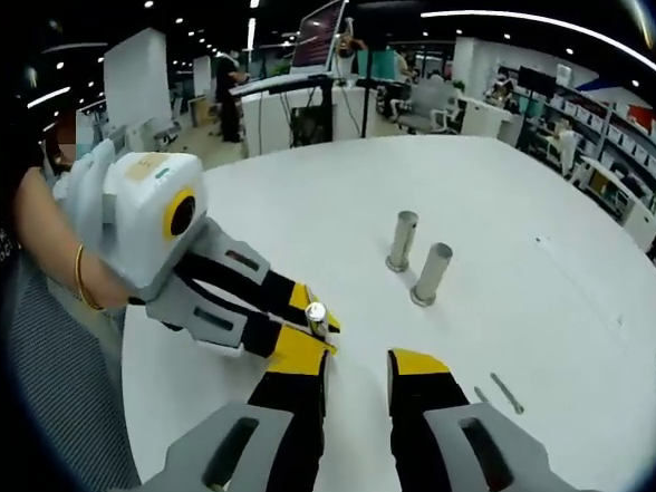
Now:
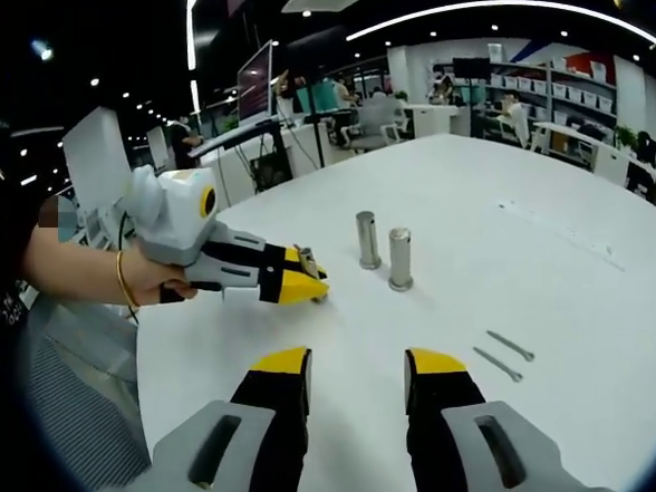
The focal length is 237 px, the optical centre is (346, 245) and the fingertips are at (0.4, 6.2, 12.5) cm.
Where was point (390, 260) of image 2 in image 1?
[421, 272]
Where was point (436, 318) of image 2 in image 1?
[448, 345]
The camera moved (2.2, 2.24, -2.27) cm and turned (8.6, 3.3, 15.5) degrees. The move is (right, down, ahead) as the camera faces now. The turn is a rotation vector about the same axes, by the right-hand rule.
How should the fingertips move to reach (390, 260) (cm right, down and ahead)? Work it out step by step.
In image 1: (421, 272)
Lens distortion: small
With the camera's turn undone = (421, 272) rotated by (-8.6, -3.3, -15.5) degrees = (417, 288)
Shift in y = 288 - 260 = 28 px
Pixels from centre = 288 - 245 = 43 px
Depth = (focal length * move down - pixels from centre * move ahead) / shift = (237 * 2.24 - 43 * (-2.27)) / 28 = (530.88 - (-97.61)) / 28 = 628.49 / 28 = 22.4 cm
Right of the camera = (x - centre x) * depth / focal length = (390 - 346) * 22.4 / 237 = 4.2 cm
Down from the camera = (y - centre y) * depth / focal length = (260 - 245) * 22.4 / 237 = 1.4 cm
Offset = (right, down, depth) - fingertips = (4.2, 1.4, 22.4) - (0.4, 6.2, 12.5) = (3.8, -4.8, 9.9) cm
Would closing now pinch that exact spot? no
